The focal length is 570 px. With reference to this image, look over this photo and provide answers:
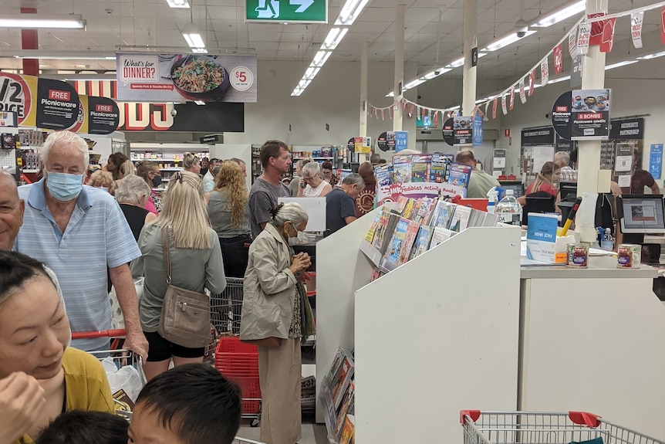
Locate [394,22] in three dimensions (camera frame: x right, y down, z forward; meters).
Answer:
(1.54, -4.96, 14.18)

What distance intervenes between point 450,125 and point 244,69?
4509mm

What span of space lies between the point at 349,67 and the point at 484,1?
866 cm

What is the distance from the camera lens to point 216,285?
3.76 meters

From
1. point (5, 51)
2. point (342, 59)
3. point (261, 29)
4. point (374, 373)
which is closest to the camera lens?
point (374, 373)

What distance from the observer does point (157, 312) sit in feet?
11.9

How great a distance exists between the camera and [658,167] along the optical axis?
1334 centimetres

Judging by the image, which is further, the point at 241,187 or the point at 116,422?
the point at 241,187

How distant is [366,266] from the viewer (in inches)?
164

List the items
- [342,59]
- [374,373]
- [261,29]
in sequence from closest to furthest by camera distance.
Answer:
[374,373], [261,29], [342,59]

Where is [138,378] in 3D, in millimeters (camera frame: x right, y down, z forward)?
(-790, 638, 2328)

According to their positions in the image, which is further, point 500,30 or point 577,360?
point 500,30

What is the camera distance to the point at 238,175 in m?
5.61

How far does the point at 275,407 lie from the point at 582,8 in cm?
616

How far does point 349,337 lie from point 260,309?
1.00m

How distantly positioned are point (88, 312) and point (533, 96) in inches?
834

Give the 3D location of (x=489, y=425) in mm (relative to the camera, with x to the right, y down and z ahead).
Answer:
(599, 777, 2182)

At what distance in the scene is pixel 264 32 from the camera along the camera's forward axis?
15.2m

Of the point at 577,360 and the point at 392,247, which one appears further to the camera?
the point at 392,247

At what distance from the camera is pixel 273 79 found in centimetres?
1986

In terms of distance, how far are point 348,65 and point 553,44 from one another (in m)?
6.93

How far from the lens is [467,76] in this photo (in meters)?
10.0

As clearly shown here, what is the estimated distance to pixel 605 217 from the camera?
15.9 ft
